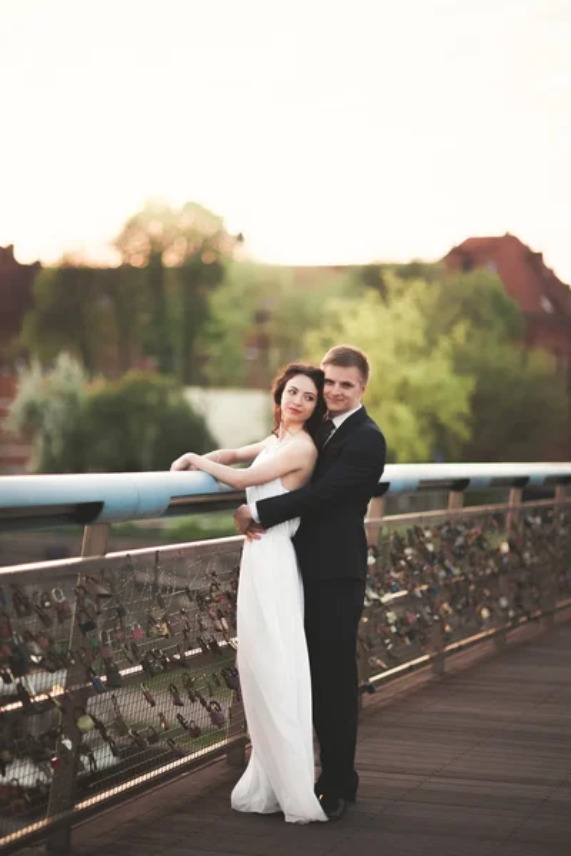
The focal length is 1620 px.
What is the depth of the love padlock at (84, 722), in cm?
517.6
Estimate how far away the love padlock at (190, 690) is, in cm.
598.0
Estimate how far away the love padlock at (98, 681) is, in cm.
523.8
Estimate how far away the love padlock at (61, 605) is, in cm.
501.2
